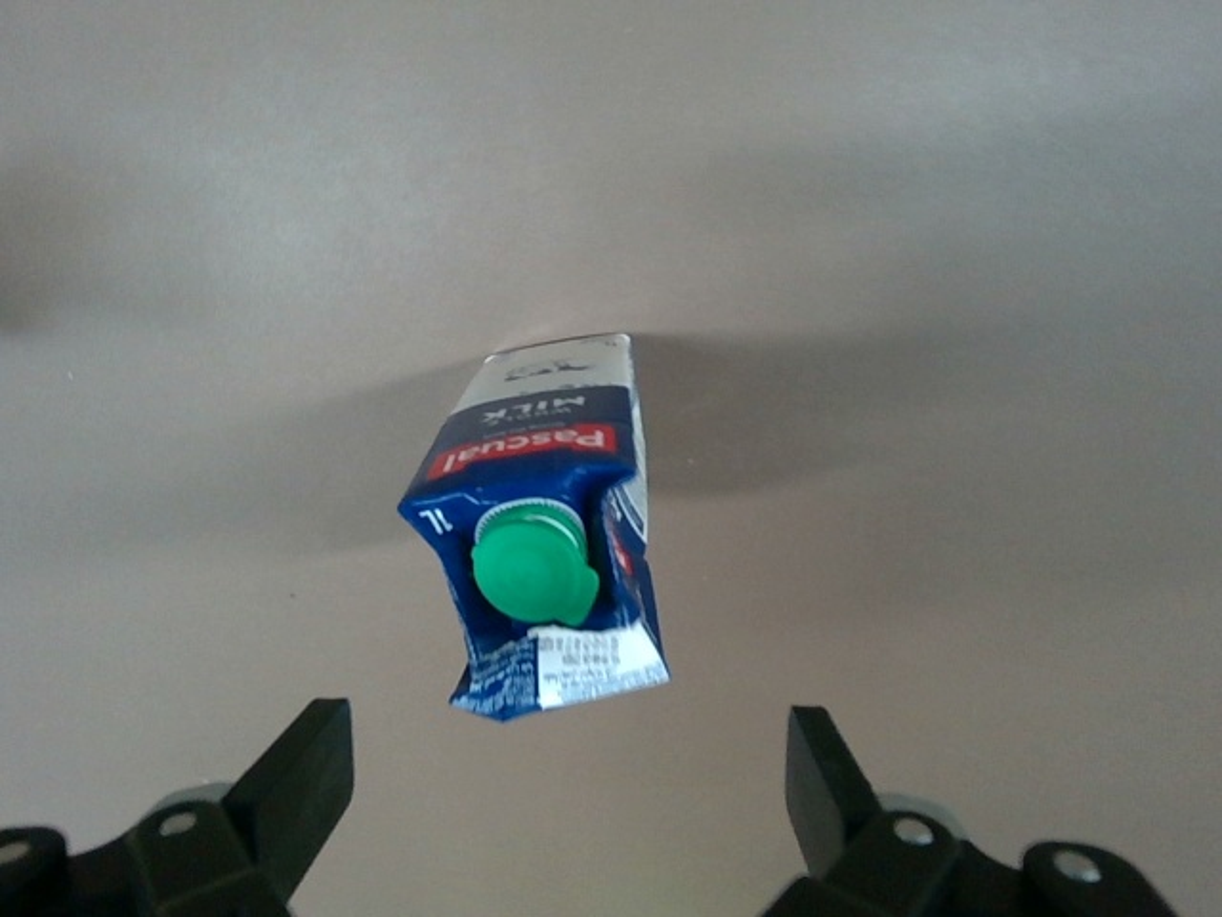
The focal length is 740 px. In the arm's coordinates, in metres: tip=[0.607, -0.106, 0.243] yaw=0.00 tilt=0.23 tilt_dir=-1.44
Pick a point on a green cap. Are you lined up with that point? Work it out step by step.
Green cap: at (537, 577)
Spot straight below the gripper: (574, 637)
Offset right in the image ≈ -0.009 m
Offset up in the image ≈ 0.020 m
Image right, in the arm's axes = (cos(yaw), sin(yaw)) = (cos(0.00), sin(0.00)) = (1.000, 0.000)
Image up, in the arm's axes = (-sin(yaw), cos(yaw)) = (0.000, 1.000)
Move = offset right · image right + offset up · image up = -0.009 · (1.000, 0.000) + 0.020 · (0.000, 1.000) = (-0.009, 0.020) m
New position = tip + move = (0.607, -0.106) + (-0.009, 0.020) = (0.598, -0.086) m
Length of the move = √((-0.009)² + 0.020²) = 0.022 m
Lined up (within 0.02 m)? 0.022 ≥ 0.02, so no
